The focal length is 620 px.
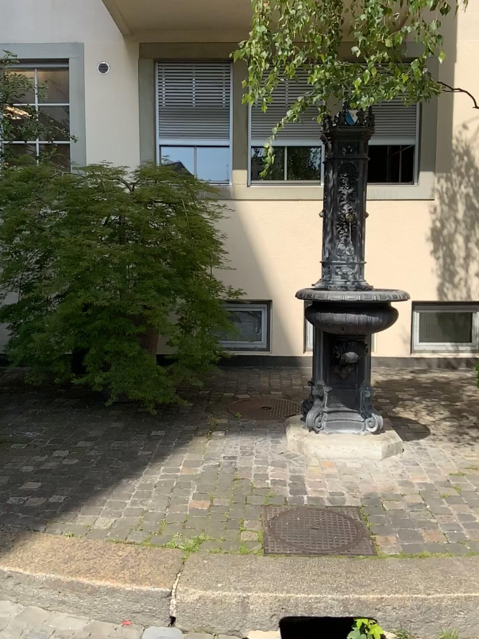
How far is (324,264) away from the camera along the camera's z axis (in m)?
3.94

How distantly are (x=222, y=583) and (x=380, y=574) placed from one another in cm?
63

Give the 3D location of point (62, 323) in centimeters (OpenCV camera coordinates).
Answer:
(-123, 3, 434)

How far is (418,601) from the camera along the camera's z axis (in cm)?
243

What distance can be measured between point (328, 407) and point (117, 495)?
148cm

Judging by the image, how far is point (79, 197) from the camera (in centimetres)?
436

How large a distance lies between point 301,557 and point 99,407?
2.62 meters

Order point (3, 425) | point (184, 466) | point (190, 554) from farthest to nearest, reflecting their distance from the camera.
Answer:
point (3, 425) > point (184, 466) > point (190, 554)

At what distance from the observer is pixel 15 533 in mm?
2847

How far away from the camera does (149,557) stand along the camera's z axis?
264 centimetres

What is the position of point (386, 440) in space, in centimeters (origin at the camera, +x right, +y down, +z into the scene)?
(94, 77, 397)

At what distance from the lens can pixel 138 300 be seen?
14.3 feet

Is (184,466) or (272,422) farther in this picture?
(272,422)

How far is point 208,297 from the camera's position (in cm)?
466

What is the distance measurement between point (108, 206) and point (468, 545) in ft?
10.2

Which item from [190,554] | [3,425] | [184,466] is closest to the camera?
[190,554]

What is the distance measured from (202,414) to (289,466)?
1.24 meters

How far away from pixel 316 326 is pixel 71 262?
1.75 meters

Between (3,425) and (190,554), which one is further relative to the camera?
(3,425)

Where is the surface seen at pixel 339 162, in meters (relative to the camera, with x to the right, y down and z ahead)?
(0.62, -0.98, 3.87)

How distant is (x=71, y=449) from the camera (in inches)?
154

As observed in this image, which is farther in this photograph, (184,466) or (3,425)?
(3,425)

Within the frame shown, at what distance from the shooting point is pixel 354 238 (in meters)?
3.93
